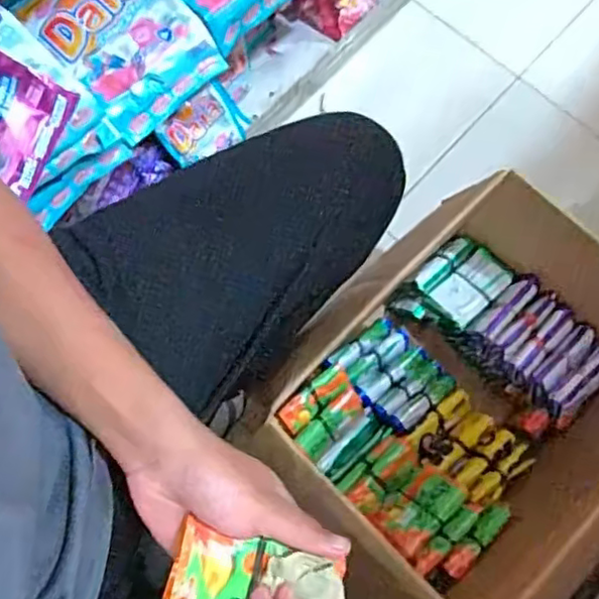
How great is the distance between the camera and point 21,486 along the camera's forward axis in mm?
333

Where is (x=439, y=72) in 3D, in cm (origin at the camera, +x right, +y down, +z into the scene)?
(26.8, -44.3, 124.5)

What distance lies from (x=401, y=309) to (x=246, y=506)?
51.0 cm

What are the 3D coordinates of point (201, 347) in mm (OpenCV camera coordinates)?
(-94, 45, 598)

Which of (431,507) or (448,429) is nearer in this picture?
(431,507)

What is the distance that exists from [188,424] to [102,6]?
0.500 metres

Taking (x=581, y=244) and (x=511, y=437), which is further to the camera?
(x=511, y=437)

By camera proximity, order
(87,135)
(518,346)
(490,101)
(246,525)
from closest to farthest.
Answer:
(246,525), (87,135), (518,346), (490,101)

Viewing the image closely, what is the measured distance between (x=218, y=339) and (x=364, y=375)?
259mm

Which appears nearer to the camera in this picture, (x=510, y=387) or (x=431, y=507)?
(x=431, y=507)

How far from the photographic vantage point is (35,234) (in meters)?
0.404

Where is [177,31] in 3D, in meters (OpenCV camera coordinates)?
(-0.130, -0.286, 0.654)

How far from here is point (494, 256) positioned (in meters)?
0.792

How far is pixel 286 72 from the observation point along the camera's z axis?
1.033 meters

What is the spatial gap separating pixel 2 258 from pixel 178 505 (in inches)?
7.26

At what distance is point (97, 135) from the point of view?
62.0 centimetres

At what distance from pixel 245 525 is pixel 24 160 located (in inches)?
15.84

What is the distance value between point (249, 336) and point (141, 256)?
0.419 feet

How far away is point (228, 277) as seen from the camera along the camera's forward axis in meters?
0.601

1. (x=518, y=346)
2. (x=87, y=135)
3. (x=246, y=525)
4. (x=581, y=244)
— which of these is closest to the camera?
(x=246, y=525)

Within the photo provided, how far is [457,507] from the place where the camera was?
2.327 ft

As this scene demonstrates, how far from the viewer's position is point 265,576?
376 mm

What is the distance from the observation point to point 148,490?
0.379 meters
